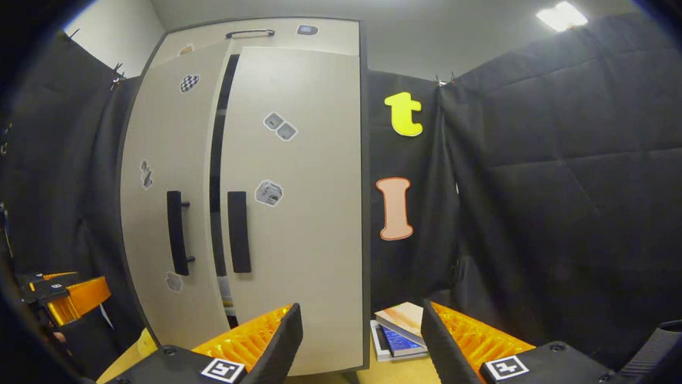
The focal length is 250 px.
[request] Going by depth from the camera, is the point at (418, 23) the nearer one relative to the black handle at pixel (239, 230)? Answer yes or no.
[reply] no
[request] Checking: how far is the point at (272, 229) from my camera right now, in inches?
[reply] 14.3 in
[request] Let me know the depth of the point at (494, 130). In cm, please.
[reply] 84.9 cm
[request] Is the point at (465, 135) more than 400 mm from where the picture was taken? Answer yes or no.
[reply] yes
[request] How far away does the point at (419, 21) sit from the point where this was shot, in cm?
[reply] 118.1 cm
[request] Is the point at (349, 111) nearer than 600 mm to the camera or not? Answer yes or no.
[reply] yes
